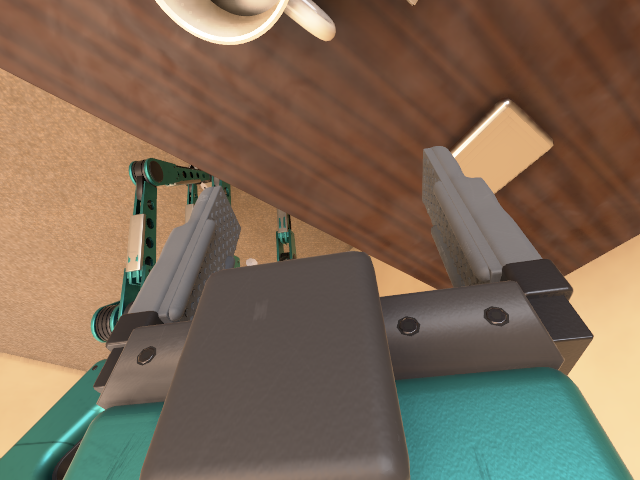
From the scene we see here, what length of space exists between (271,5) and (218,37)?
0.075 m

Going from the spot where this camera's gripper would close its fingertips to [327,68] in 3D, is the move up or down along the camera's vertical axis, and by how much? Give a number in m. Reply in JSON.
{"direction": "up", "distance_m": 0.125}

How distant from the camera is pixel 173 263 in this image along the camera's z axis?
0.114 m

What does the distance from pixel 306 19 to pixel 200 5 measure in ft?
0.270

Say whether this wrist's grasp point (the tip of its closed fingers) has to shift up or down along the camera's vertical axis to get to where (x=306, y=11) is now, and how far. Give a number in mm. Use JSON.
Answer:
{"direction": "up", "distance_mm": 115}

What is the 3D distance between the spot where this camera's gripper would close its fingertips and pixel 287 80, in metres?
0.173

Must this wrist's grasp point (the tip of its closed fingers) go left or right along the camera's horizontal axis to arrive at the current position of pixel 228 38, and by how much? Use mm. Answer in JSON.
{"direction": "left", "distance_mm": 58}

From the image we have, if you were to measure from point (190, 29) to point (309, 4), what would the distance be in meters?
0.089

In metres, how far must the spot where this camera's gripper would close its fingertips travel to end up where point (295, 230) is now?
1.357

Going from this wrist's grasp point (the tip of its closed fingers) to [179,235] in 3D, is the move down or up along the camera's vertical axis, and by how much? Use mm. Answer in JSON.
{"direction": "down", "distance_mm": 22}

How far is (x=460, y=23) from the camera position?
0.829ft

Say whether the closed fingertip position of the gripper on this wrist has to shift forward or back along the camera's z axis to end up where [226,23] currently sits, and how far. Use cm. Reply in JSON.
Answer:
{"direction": "forward", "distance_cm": 6.2}

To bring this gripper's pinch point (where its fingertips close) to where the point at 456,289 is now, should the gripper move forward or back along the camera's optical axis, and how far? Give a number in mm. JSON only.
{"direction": "back", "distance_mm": 85}

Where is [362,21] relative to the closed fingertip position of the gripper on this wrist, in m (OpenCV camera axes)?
(0.032, -0.150, 0.095)

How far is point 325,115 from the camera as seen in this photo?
0.988 ft

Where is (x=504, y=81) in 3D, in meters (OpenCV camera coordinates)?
(0.164, -0.141, 0.282)

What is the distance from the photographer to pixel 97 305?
189.3 cm

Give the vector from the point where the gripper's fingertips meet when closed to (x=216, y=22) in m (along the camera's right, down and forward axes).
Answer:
(-0.072, -0.123, 0.057)

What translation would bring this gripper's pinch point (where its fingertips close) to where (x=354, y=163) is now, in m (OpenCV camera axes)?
(0.035, -0.057, 0.179)

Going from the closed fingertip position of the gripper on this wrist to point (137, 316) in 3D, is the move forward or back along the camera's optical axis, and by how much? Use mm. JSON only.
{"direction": "back", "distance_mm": 60}
